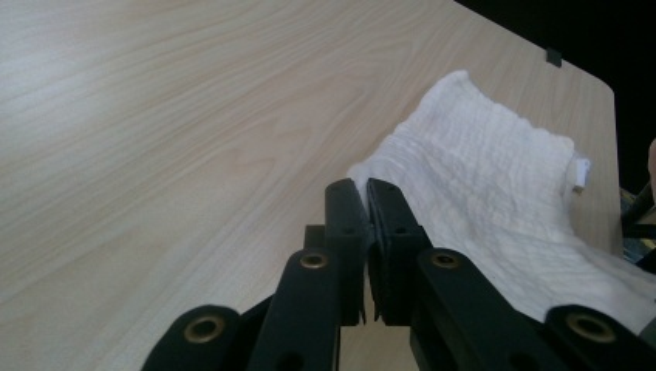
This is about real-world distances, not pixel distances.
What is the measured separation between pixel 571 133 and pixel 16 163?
43.8cm

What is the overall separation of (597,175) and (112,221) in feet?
1.240

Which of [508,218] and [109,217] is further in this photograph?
[508,218]

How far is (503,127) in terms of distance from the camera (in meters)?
0.283

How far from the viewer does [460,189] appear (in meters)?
0.235

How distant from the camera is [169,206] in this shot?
17.1cm

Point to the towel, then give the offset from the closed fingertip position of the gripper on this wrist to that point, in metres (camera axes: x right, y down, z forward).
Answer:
[497, 172], offset (0.119, -0.016, 0.140)

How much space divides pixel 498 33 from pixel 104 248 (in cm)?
51.1

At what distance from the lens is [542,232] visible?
22.5 centimetres

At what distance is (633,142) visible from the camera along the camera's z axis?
108.2cm

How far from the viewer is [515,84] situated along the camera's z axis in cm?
36.9

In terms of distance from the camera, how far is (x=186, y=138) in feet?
0.658

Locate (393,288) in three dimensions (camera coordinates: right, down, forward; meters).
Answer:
(0.016, 0.024, 0.078)

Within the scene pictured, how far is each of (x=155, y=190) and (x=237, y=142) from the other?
2.23 inches

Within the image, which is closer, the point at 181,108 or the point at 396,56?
the point at 181,108

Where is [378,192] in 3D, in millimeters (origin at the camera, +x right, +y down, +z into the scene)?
(15, 2, 97)

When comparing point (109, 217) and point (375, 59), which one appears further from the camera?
point (375, 59)

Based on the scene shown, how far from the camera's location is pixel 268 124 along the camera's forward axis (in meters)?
0.226
